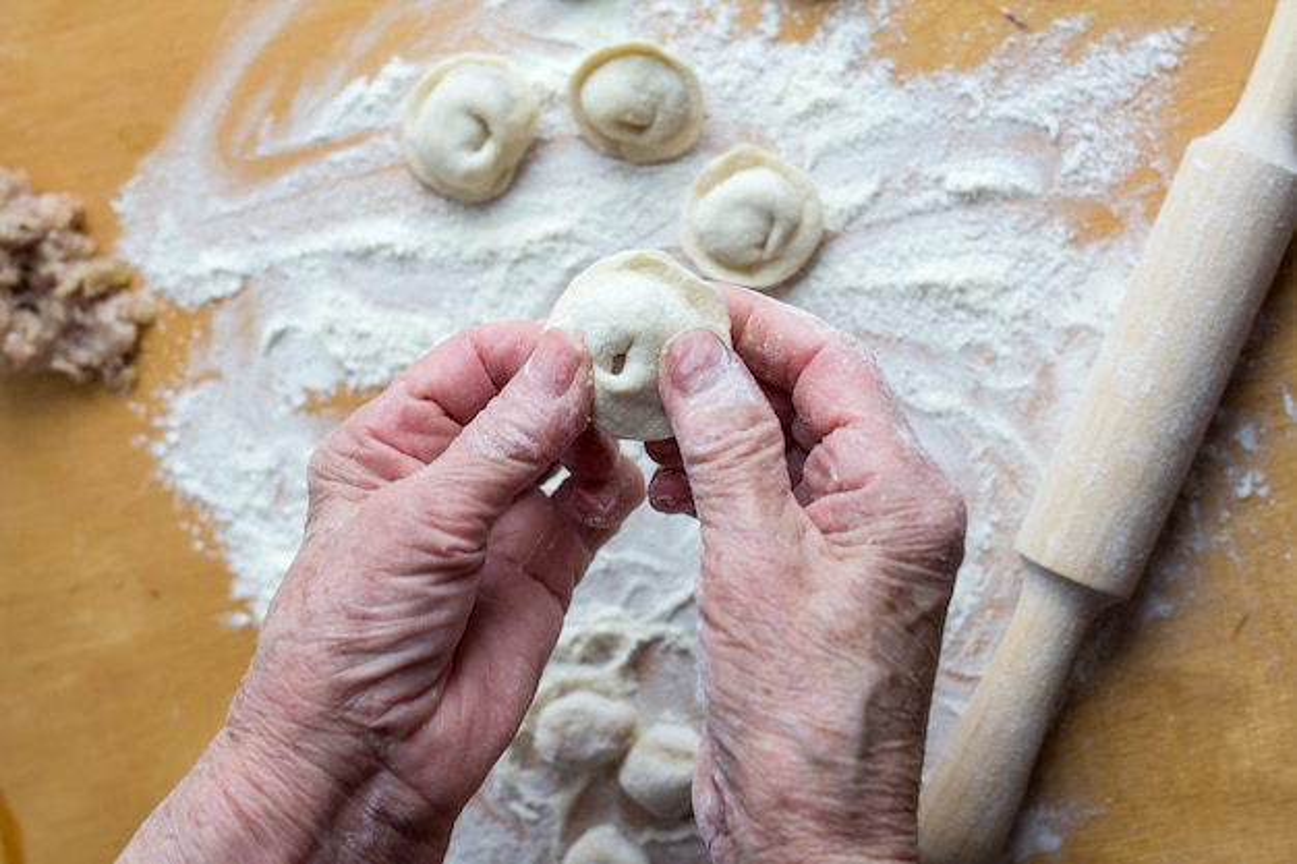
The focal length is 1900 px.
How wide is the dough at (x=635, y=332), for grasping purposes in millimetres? In reality, the dough at (x=635, y=332) is 46 millimetres wide.
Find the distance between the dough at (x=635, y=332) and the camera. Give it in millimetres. The z-distance from the camera to the dough at (x=635, y=332) is 478 millimetres.
